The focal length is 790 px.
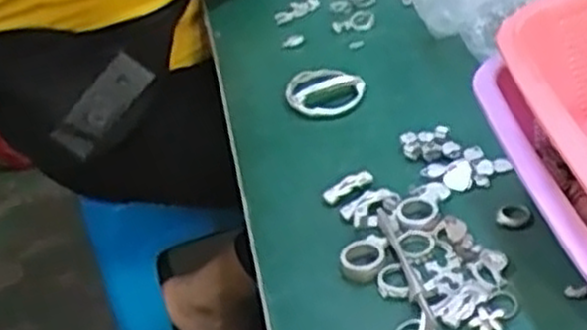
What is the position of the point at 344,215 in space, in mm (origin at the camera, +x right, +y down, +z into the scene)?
(32, 31, 488)

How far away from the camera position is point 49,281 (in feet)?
5.455

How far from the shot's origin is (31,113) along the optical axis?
842 mm

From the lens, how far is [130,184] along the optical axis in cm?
93.4

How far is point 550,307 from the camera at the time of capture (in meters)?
0.403

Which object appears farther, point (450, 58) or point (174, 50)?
point (174, 50)

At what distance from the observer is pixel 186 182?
37.05 inches

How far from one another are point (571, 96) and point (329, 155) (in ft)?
0.567

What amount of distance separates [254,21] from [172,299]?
0.451 metres

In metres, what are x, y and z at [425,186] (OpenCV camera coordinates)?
(0.085, 0.014, 0.498)

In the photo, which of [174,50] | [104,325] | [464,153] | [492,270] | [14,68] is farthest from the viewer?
[104,325]

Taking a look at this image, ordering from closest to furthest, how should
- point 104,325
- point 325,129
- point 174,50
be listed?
point 325,129 → point 174,50 → point 104,325

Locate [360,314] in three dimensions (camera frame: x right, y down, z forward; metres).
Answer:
(0.036, 0.081, 0.420)

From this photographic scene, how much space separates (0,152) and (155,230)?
1.016 metres

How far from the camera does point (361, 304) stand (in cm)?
42.6

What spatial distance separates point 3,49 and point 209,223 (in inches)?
12.34

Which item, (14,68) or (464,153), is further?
(14,68)

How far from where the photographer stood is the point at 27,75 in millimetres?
813

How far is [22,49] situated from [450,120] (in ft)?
1.566

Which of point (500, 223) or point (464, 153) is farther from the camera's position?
point (464, 153)

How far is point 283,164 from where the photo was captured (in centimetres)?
56.1

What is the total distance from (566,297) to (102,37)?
0.584 meters

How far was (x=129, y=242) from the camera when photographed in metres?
1.003
